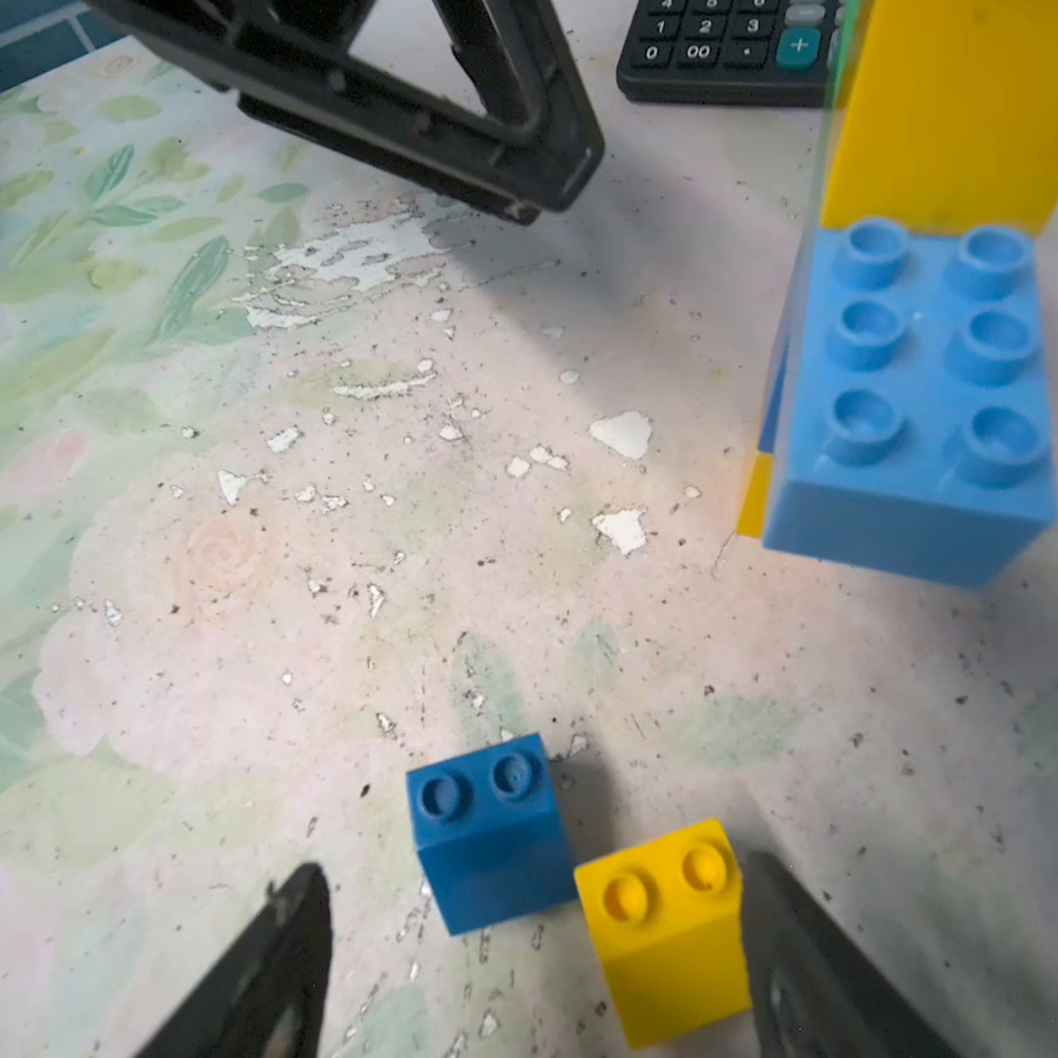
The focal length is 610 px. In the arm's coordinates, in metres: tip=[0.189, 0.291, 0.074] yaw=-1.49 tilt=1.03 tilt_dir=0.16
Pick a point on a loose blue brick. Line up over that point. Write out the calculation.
Loose blue brick: at (490, 834)
Spot straight below the gripper: (553, 905)
Gap right in the image ≈ -0.011 m
Gap up in the image ≈ 0.012 m
Image right, in the arm's axes = (cos(yaw), sin(yaw)) = (cos(-1.49), sin(-1.49)) = (0.081, -0.997)
Image up, in the arm's axes = (-sin(yaw), cos(yaw)) = (0.997, 0.081)
Move = gap right * image right + gap up * image up = -0.011 * (0.081, -0.997) + 0.012 * (0.997, 0.081) = (0.011, 0.012) m
New position = tip + move = (0.189, 0.291) + (0.011, 0.012) = (0.200, 0.303) m
Distance to move = sqrt(0.011^2 + 0.012^2) = 0.016 m
Already lined up (within 0.02 m)? 0.016 < 0.02, so yes
